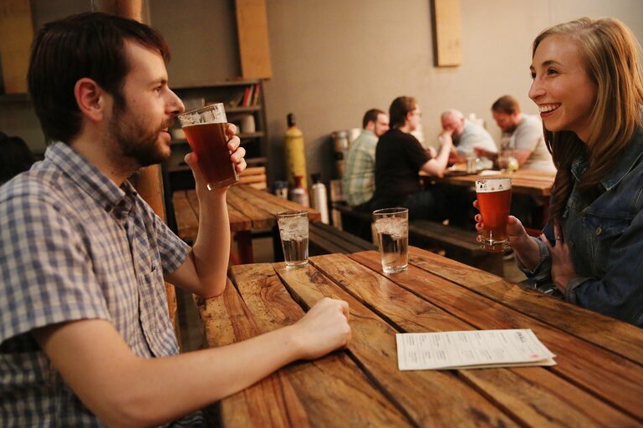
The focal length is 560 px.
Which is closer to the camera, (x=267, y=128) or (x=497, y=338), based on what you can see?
(x=497, y=338)

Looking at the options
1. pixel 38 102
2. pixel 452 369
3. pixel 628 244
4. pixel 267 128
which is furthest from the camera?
pixel 267 128

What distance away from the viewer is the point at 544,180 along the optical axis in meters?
4.16

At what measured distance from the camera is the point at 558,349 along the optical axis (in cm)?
103

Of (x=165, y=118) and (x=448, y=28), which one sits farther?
(x=448, y=28)

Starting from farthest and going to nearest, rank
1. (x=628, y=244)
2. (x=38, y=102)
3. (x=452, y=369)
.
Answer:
(x=628, y=244) → (x=38, y=102) → (x=452, y=369)

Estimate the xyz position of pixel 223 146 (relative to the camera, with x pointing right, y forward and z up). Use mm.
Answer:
(-268, 1541, 184)

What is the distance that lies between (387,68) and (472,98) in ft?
4.37

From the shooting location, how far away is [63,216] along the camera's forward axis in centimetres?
98

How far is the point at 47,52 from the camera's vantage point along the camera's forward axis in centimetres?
112

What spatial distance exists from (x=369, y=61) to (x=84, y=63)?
270 inches

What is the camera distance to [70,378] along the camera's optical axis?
0.89 m

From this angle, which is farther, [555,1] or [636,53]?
[555,1]

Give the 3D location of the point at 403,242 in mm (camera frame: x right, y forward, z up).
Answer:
(239, 1640, -82)

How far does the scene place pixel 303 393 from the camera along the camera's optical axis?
3.09 ft

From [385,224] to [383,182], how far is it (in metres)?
3.43

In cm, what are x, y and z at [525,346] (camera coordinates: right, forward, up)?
(38, 104, -25)

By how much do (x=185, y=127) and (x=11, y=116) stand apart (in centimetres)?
606

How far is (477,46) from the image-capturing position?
8.00 meters

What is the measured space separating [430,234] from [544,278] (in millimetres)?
2379

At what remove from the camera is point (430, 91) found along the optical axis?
7.89 meters

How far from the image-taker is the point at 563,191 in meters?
1.77

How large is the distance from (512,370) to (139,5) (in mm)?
2296
